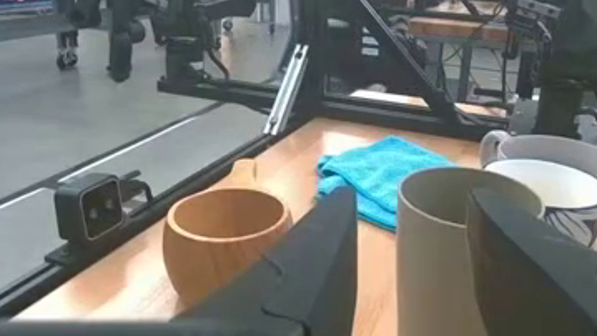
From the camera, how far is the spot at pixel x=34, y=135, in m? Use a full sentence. The z-distance from the camera to the spot at pixel x=34, y=135 is 2.848 meters.
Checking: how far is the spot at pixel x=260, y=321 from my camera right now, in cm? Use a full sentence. Measured from the camera, the spot at pixel x=260, y=321 is 6.4 centimeters away.
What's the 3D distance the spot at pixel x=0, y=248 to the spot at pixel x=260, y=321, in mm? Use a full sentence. The real-world distance between the spot at pixel x=0, y=248 and the spot at pixel x=260, y=321 is approximately 2106 millimeters.
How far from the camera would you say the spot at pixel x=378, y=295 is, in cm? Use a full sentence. From where the picture was taken, the spot at pixel x=378, y=295 is about 40.6 centimeters away.
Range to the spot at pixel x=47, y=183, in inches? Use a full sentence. The distance from the camera to the spot at pixel x=47, y=183 is 92.2 inches.
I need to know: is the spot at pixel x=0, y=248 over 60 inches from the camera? Yes
